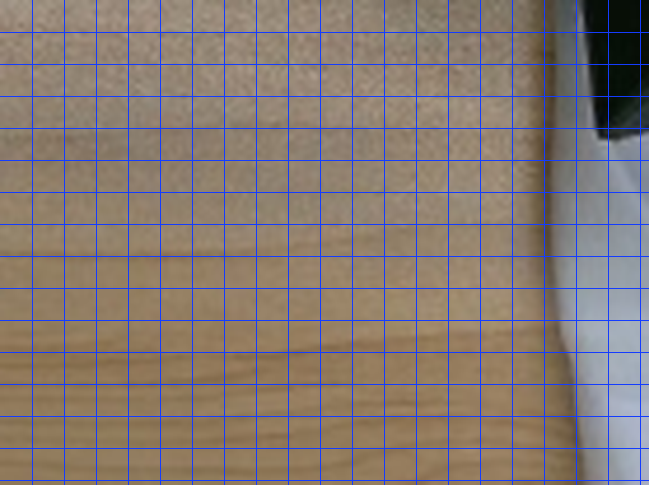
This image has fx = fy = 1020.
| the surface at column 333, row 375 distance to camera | 133 millimeters |
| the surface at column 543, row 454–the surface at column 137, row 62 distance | 78 millimeters |
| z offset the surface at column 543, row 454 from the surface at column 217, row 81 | 35 millimeters |
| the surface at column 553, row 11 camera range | 106 millimeters |
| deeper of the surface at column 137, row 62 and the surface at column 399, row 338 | the surface at column 399, row 338 |
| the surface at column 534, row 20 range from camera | 107 millimeters |
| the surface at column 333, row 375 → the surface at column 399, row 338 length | 10 millimeters |
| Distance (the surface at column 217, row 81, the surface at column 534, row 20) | 34 millimeters |
